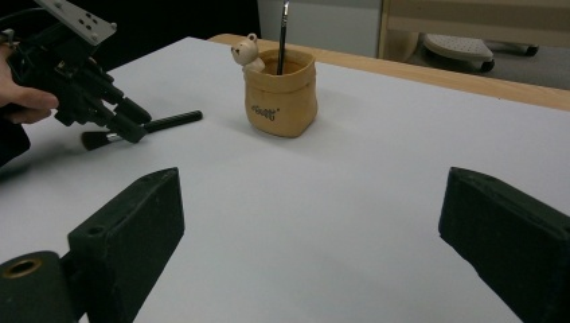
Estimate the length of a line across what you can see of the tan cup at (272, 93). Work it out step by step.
Real size ≈ 7.7 cm
Edges: (245, 95), (315, 91)
Size in the image = √((315 − 245)² + (95 − 91)²) = 70 px
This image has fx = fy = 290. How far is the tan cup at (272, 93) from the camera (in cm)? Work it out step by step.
Depth = focal length × real size / size in the image = 290 × 7.7 / 70 = 31.9 cm
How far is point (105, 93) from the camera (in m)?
0.347
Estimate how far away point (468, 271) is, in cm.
19.8
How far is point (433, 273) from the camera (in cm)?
20.0
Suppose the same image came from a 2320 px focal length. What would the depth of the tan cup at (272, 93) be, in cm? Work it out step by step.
Depth = focal length × real size / size in the image = 2320 × 7.7 / 70 = 255.2 cm
